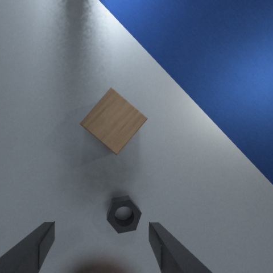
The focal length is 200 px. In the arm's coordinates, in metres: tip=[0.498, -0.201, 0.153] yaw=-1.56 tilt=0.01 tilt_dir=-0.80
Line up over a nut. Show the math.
Nut: at (127, 222)
Spot straight below the gripper: (103, 205)
Gap right in the picture ≈ 0.027 m
Gap up in the picture ≈ -0.015 m
Picture right, in the arm's axes = (cos(yaw), sin(yaw)) = (cos(-1.56), sin(-1.56)) = (0.011, -1.000)
Picture up, in the arm's axes = (-sin(yaw), cos(yaw)) = (1.000, 0.011)
Move = gap right × picture right + gap up × picture up = 0.027 × (0.011, -1.000) + (-0.015) × (1.000, 0.011) = (-0.015, -0.027) m
Target = tip + move = (0.498, -0.201) + (-0.015, -0.027) = (0.483, -0.228) m
Distance to move = √((-0.015)² + (-0.027)²) = 0.031 m
Lined up already (within 0.02 m)? 0.031 ≥ 0.02, so no
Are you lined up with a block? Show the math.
Block: at (113, 121)
Spot straight below the gripper: (103, 205)
Gap right in the picture ≈ 0.009 m
Gap up in the picture ≈ 0.090 m
Picture right, in the arm's axes = (cos(yaw), sin(yaw)) = (cos(-1.56), sin(-1.56)) = (0.011, -1.000)
Picture up, in the arm's axes = (-sin(yaw), cos(yaw)) = (1.000, 0.011)
Move = gap right × picture right + gap up × picture up = 0.009 × (0.011, -1.000) + 0.090 × (1.000, 0.011) = (0.090, -0.008) m
Target = tip + move = (0.498, -0.201) + (0.090, -0.008) = (0.588, -0.209) m
Distance to move = √(0.090² + (-0.008)²) = 0.090 m
Lined up (within 0.02 m)? 0.090 ≥ 0.02, so no
